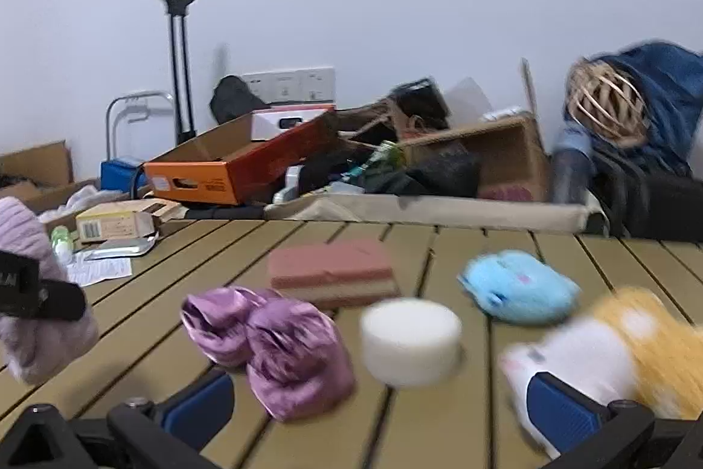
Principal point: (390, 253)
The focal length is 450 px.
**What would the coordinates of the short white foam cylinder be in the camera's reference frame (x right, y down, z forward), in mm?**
(16, 42, 260)

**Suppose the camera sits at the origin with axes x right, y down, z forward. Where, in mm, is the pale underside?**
(-41, 2, 353)

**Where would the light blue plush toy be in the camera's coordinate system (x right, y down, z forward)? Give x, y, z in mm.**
(100, 15, 326)

